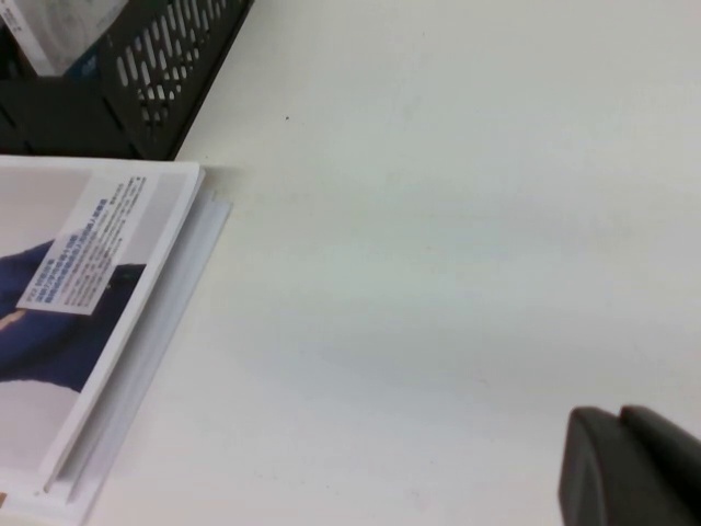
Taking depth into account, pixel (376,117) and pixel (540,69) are 11.9 centimeters apart.
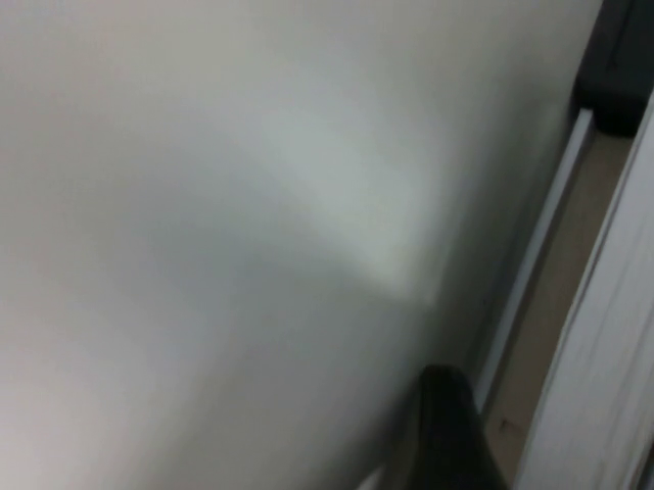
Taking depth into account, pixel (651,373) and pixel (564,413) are 1.4 centimeters apart.
